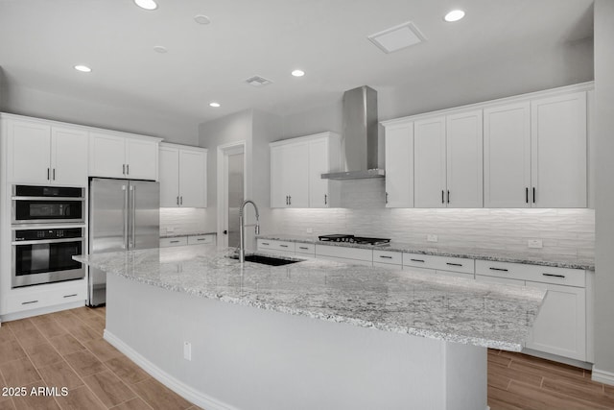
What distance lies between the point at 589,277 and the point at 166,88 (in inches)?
191

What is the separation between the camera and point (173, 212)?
5.90m

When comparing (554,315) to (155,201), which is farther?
(155,201)

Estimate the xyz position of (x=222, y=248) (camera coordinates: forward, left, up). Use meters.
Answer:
(3.42, 0.84, -0.43)

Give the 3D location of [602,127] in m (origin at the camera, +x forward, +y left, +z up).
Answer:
(2.59, -2.23, 0.59)

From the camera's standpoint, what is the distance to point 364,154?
4.44 metres

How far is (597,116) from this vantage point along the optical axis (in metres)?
2.62

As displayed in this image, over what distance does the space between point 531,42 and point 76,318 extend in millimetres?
5681

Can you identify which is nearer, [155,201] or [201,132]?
[155,201]

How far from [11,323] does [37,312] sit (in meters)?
0.29

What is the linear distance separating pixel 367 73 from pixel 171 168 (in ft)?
11.5

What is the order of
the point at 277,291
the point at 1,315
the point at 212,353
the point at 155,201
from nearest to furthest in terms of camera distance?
the point at 277,291 < the point at 212,353 < the point at 1,315 < the point at 155,201

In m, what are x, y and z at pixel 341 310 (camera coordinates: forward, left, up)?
(1.39, -0.14, -0.43)

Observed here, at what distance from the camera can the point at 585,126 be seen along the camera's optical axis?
9.51 feet

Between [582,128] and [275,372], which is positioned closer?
[275,372]

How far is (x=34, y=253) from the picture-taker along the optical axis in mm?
4102

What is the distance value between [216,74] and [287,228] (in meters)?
2.56

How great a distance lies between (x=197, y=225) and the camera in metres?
6.16

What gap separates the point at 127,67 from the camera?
148 inches

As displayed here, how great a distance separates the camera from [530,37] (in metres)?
3.11

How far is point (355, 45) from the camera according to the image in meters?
3.26

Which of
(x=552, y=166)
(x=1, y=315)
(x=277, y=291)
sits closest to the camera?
(x=277, y=291)

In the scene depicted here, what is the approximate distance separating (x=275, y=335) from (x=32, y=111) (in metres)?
4.73
